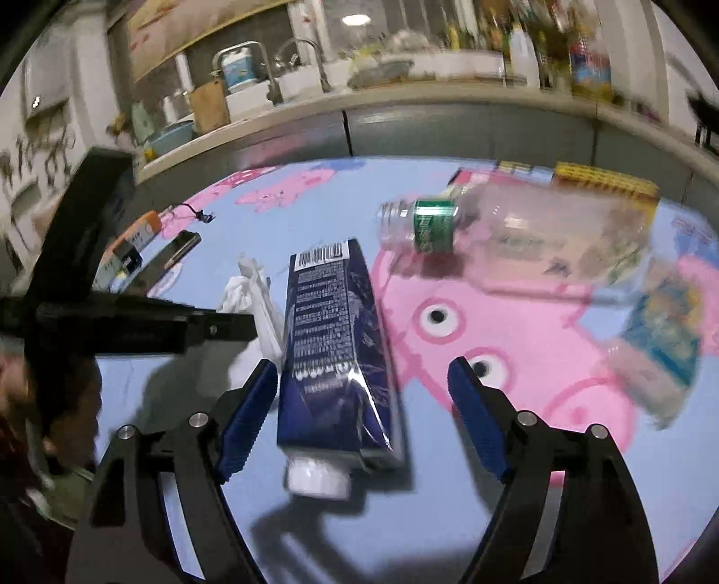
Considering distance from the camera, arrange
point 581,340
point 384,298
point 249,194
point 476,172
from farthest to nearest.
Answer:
point 249,194 → point 476,172 → point 384,298 → point 581,340

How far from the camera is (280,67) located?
0.871m

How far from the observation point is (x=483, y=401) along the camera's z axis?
0.081 m

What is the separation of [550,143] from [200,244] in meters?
0.872

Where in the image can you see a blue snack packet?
(661, 337)

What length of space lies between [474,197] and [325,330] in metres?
0.129

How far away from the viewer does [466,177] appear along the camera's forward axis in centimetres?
32.0

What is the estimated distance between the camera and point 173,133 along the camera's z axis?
0.907 meters

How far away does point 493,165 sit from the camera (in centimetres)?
34.5

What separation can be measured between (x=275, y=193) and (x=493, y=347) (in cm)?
39.1

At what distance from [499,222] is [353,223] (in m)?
0.173

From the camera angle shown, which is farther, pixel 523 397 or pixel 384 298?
pixel 384 298

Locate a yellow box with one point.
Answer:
(602, 180)

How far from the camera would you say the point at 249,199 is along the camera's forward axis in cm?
42.7

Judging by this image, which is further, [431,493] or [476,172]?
[476,172]

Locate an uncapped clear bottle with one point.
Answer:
[517,229]

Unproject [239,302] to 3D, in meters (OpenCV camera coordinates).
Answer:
(-0.087, 0.006, 0.184)

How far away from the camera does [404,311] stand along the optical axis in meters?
0.181

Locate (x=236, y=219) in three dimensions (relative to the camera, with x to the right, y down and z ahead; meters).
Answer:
(-0.188, -0.112, 0.375)

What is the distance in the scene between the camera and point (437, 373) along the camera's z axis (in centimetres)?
14.5
